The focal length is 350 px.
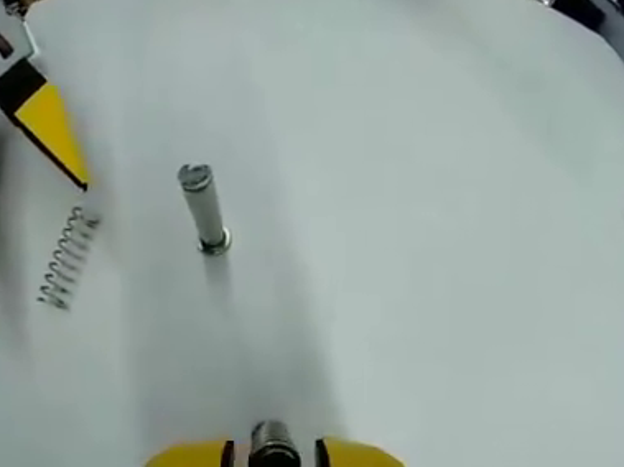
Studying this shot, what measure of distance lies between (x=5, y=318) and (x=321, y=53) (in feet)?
0.908

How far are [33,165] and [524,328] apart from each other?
1.058 ft

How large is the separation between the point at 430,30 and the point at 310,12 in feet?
0.397

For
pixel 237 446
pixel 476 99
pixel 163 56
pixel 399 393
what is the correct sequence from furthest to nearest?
1. pixel 476 99
2. pixel 163 56
3. pixel 399 393
4. pixel 237 446

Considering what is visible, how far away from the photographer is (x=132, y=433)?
0.121 metres

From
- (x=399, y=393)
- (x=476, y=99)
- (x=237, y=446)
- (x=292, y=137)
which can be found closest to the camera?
(x=237, y=446)

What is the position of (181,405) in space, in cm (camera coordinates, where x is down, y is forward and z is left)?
(7.4, 13.1, 5.6)

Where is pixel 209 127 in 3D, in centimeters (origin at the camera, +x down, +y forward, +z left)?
(-6.6, 19.9, 5.9)

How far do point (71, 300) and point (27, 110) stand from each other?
9.6 centimetres

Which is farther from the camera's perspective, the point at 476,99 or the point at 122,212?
the point at 476,99

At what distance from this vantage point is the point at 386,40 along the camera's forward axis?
0.892 feet

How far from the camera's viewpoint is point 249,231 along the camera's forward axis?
0.172m

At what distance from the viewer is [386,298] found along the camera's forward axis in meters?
0.168

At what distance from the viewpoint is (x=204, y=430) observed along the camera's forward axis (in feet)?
0.421

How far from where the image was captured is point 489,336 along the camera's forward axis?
0.554 feet

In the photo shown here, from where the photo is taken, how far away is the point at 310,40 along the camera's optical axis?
0.254m

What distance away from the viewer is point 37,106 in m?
0.104

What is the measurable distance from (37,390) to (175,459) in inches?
4.14

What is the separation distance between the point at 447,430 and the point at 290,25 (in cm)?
30.8

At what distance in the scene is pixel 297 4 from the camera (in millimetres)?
283

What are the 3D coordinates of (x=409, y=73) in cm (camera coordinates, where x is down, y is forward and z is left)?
(-13.0, 25.3, -8.0)

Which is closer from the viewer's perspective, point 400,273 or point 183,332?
point 183,332

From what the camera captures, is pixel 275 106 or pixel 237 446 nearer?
pixel 237 446
